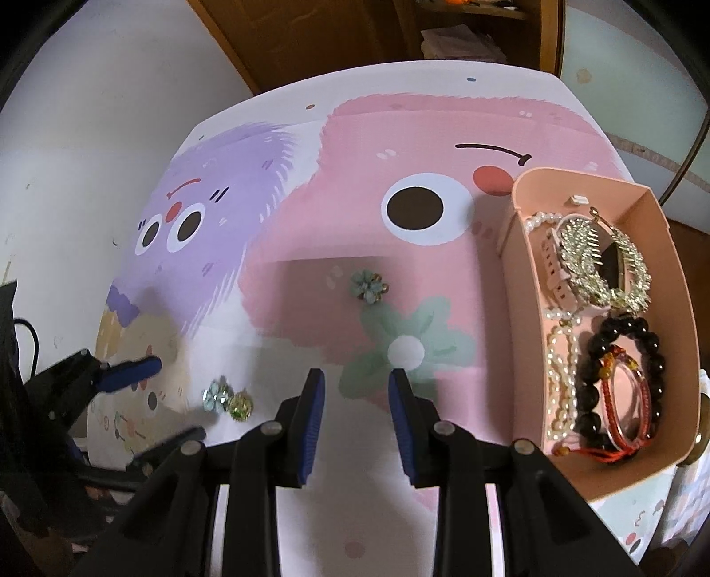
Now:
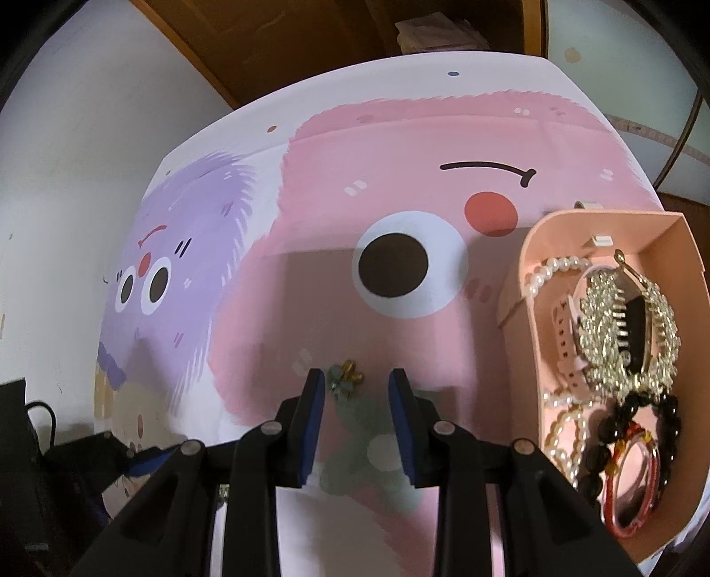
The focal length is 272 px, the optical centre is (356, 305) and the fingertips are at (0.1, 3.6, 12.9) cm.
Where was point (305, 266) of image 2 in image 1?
[340, 207]
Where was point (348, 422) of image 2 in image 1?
[371, 326]
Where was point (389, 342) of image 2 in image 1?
[410, 263]
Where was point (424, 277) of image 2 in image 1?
[439, 218]
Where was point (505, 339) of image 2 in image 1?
[504, 265]
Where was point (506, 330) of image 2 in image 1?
[504, 256]
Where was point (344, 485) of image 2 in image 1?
[361, 387]
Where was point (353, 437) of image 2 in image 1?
[374, 339]
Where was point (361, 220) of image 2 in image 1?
[390, 177]
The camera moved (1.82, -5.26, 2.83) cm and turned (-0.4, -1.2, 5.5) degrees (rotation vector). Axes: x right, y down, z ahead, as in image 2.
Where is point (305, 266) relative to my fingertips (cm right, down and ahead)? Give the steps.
In image 1: (340, 207)
Lens distortion: too large to triangulate
Estimated depth ~ 17.6 cm
Right of the camera = (x - centre x) * depth / focal length = (305 - 356) * 17.6 / 272 = -3.3 cm
Down from the camera = (y - centre y) * depth / focal length = (266 - 305) * 17.6 / 272 = -2.5 cm
From the fingertips = (right, down, depth) - fingertips = (-3.3, -2.5, 17.6) - (0.1, 3.6, 12.9) = (-3.4, -6.1, 4.7) cm
Would the fingertips close on that exact spot? no
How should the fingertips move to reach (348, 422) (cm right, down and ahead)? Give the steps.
In image 1: (371, 326)
Lens distortion: too large to triangulate
Estimated depth ~ 13.7 cm
Right of the camera ~ -0.4 cm
Down from the camera ~ 6.3 cm
From the fingertips = (right, down, depth) - fingertips = (-0.4, 6.3, 13.7) - (0.1, 3.6, 12.9) = (-0.5, 2.7, 0.8) cm
Would the fingertips close on that exact spot? no
